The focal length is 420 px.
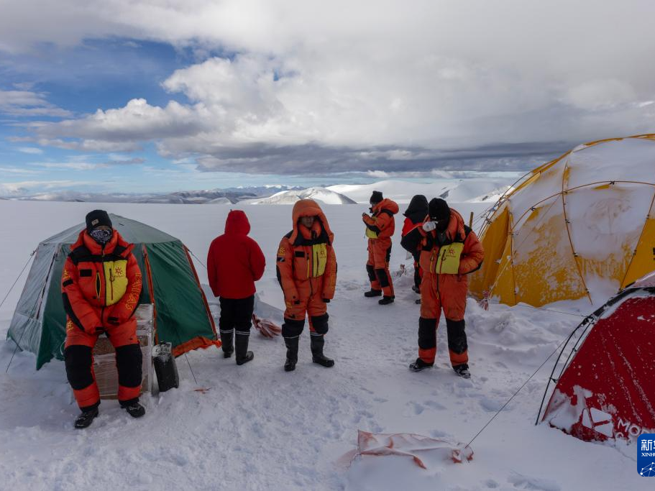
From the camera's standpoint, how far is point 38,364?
15.1 feet

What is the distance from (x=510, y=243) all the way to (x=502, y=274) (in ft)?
1.81

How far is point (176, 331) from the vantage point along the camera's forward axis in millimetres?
5140

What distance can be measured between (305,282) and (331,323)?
7.70 ft

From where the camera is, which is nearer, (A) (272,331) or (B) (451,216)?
(B) (451,216)

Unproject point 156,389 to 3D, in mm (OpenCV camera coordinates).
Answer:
(-1757, 1478, 4277)

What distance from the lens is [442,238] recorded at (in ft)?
14.6

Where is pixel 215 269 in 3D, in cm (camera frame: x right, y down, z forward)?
(-132, 28, 492)

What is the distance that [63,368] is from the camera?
4.73m

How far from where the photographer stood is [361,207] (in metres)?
78.3

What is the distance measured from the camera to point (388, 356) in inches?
211

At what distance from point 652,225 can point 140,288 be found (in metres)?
7.11

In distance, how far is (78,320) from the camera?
3.72 meters

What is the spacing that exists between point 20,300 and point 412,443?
5.21 m

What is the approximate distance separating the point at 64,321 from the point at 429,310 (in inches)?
163

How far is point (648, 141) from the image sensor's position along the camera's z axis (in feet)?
23.0

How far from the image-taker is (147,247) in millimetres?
5050

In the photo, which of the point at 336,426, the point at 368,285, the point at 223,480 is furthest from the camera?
the point at 368,285

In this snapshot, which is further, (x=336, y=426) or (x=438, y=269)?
(x=438, y=269)

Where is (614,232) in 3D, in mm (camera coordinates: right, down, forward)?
(4449, -200, 6471)

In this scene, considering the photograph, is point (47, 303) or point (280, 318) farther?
point (280, 318)

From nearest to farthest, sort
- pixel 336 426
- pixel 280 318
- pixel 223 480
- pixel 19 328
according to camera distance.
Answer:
1. pixel 223 480
2. pixel 336 426
3. pixel 19 328
4. pixel 280 318

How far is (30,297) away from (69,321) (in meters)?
1.74
